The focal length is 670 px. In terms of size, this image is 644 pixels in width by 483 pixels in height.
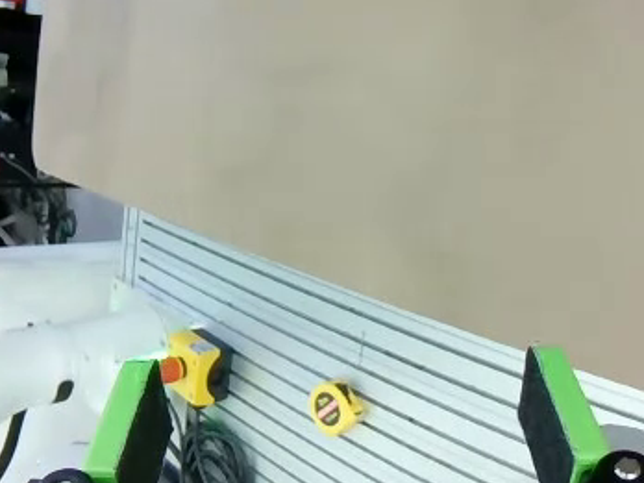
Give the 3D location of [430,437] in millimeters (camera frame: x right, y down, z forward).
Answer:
(110, 203, 668)

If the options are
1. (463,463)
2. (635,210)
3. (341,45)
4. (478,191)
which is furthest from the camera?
(463,463)

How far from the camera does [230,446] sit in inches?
35.03

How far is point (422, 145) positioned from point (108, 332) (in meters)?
0.624

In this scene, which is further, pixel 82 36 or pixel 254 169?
pixel 82 36

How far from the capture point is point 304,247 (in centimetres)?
57.7

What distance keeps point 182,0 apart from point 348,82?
0.266m

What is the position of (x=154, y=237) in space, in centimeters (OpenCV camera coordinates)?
(-25.5, -0.3, 100.5)

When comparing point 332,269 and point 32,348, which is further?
point 32,348

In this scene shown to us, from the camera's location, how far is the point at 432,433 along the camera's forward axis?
0.665 metres

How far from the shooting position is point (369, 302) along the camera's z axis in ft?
2.337

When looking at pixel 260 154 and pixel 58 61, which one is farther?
pixel 58 61

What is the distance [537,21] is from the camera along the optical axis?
1.336 feet

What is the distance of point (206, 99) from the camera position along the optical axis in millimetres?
660

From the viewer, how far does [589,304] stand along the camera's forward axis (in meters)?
0.402

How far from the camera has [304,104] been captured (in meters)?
0.563

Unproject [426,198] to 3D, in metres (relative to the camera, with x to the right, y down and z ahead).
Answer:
(0.076, -0.030, 0.484)

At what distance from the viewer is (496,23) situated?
42.9 cm

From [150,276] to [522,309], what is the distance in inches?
27.74

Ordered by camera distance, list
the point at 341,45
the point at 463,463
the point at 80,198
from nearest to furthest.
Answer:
the point at 341,45, the point at 463,463, the point at 80,198

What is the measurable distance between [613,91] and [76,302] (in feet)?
6.530

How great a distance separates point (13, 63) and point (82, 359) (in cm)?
118.7

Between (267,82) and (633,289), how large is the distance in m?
0.366
